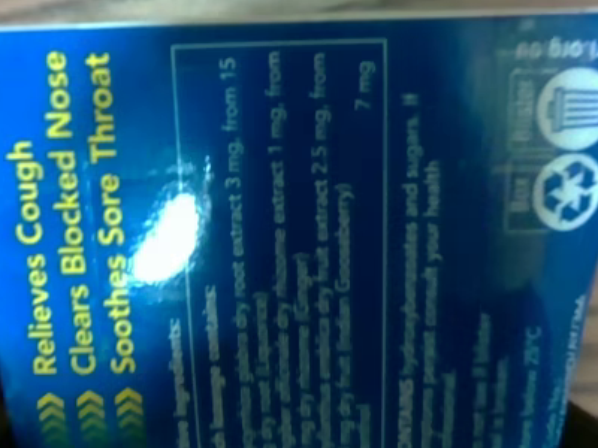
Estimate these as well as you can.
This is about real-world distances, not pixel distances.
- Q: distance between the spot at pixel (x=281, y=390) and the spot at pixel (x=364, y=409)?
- 1.1 cm
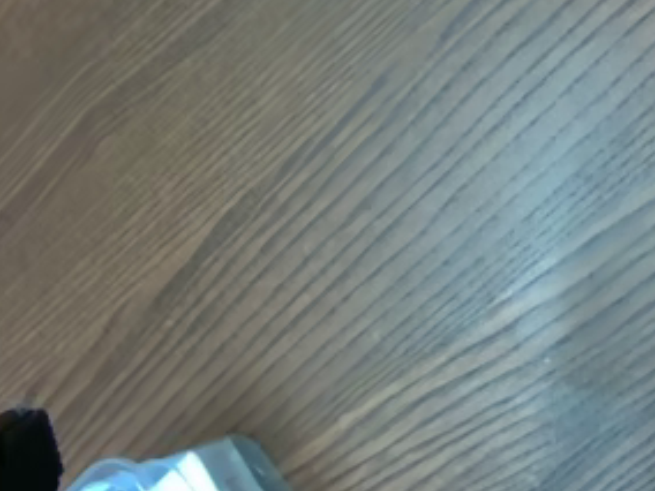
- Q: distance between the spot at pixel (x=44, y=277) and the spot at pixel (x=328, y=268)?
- 17.9 cm
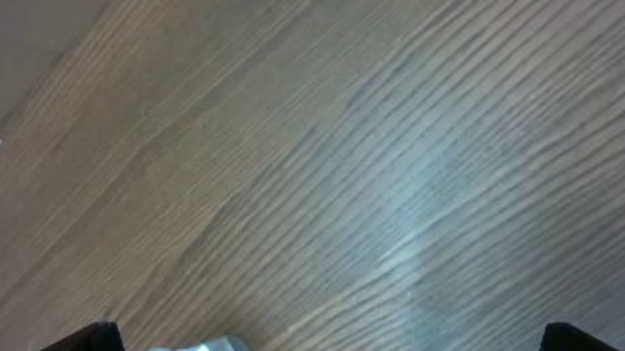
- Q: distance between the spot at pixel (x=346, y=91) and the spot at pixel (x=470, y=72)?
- 9.7 cm
